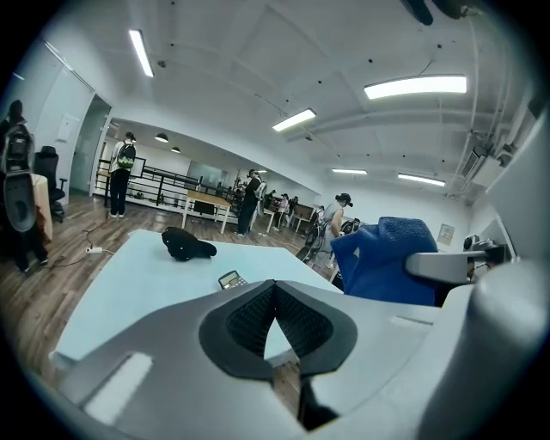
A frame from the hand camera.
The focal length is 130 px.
[INFO] farther of the calculator at pixel (230, 278) and the surface at (243, 232): the surface at (243, 232)
[INFO] the surface at (201, 195) camera range: 2.83 meters
[INFO] distance from camera to the surface at (363, 280): 0.14 meters
[INFO] distance camera to the surface at (197, 232): 2.48 meters
[INFO] camera depth of the surface at (253, 205): 3.18 meters
[INFO] camera-to-surface at (318, 268) distance: 1.89 meters
[INFO] depth reading for the surface at (339, 122): 2.49 meters
[INFO] 3D distance between the calculator at pixel (230, 278) and the surface at (201, 195): 2.90 meters
